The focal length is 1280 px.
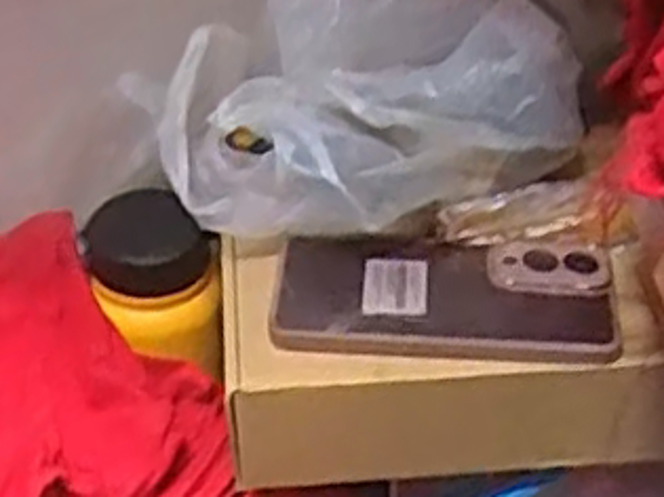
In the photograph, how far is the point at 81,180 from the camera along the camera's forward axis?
745 millimetres

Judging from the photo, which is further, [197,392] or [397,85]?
[197,392]

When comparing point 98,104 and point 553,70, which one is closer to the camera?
point 553,70

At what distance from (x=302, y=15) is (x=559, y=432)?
0.24m

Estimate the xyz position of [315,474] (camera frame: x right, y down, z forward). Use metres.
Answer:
(-0.008, 0.110, 0.622)

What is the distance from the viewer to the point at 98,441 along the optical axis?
68.4 centimetres

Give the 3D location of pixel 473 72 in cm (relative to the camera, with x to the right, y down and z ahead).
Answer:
(6.7, -8.4, 61.3)

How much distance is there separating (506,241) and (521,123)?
60 mm

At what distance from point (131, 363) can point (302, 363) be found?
0.524 ft

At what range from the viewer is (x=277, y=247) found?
646 millimetres

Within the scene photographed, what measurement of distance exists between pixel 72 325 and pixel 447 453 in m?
0.25

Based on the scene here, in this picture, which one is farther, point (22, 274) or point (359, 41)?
point (22, 274)

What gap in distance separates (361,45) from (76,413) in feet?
0.85

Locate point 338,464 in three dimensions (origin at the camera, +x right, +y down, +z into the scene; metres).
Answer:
(0.003, 0.104, 0.617)

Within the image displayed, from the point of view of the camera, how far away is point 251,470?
0.61m

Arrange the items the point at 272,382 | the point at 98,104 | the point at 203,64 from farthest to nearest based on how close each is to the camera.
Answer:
the point at 98,104
the point at 203,64
the point at 272,382

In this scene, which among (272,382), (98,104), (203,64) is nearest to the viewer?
(272,382)

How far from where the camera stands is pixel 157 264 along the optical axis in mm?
700

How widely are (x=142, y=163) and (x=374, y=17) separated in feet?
0.52

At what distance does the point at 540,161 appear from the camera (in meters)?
0.67

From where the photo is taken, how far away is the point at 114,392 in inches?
28.28

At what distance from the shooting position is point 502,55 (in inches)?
24.04

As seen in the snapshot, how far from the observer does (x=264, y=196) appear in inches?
24.71
